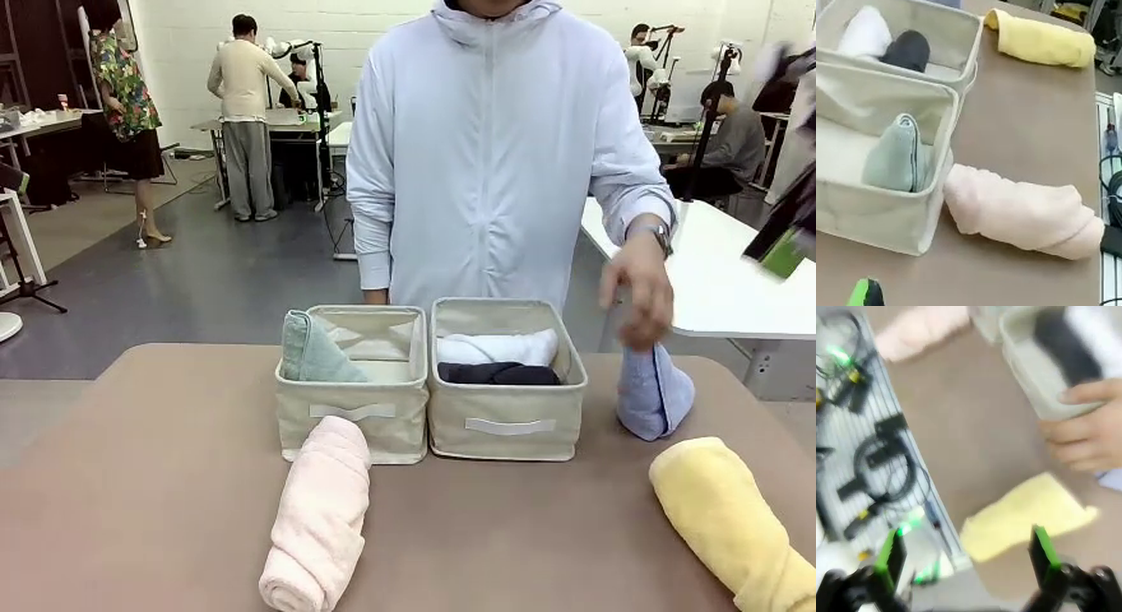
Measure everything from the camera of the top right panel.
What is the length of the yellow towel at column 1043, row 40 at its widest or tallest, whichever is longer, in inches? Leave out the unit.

10.2

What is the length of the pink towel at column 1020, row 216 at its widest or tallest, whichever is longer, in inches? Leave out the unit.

9.3

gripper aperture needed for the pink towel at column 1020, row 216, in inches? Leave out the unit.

3.6

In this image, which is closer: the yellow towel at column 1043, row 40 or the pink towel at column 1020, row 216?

pink towel

